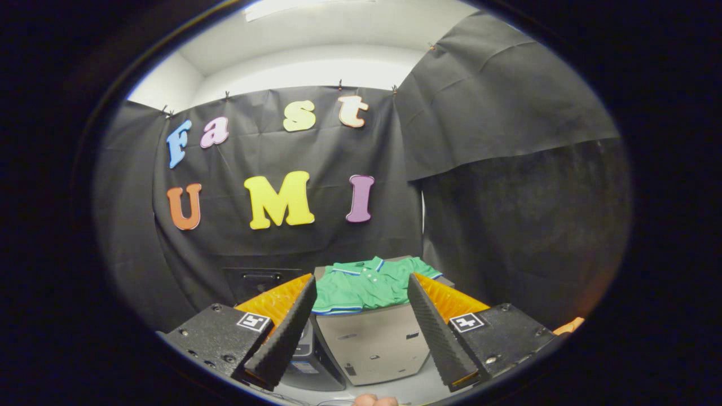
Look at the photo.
Let me check the distance from the folded green polo shirt at (372,285) to point (325,106). Answer in cm. Return JSON.
=> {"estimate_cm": 110.2}
How far is the folded green polo shirt at (372,285) from me, looking through this camera? Answer in cm. Return JSON.
=> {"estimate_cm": 46.4}
Point (223,142) — depth? Answer in cm. Return JSON.
=> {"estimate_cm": 77.0}
What's the distance from my viewpoint to point (358,155)? Answer in cm. Return JSON.
=> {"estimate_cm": 101.9}
What is the distance between the camera and point (372,144)? Answer in cm. Return JSON.
=> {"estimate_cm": 103.6}
Please tell me whether point (431,179) or point (501,146) is farther from the camera. Return JSON.
=> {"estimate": "point (431,179)"}
If I'm looking through this camera, how far away is point (276,261)? Answer in cm. Return JSON.
=> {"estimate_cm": 90.2}
